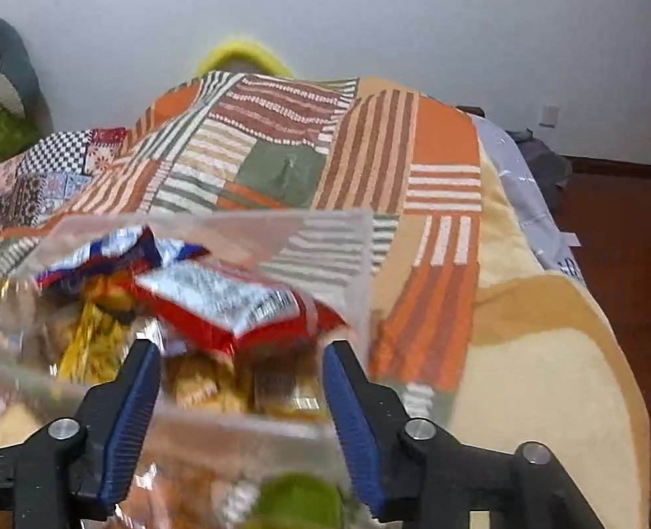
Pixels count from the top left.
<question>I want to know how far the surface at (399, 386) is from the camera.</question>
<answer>23.8 centimetres</answer>
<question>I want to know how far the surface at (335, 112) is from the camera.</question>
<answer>65.6 centimetres</answer>
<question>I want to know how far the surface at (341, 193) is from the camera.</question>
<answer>55.8 centimetres</answer>
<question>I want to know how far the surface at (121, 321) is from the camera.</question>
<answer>23.7 centimetres</answer>
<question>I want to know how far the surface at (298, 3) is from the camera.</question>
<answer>123.3 centimetres</answer>
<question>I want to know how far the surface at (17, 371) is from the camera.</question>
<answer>17.2 centimetres</answer>
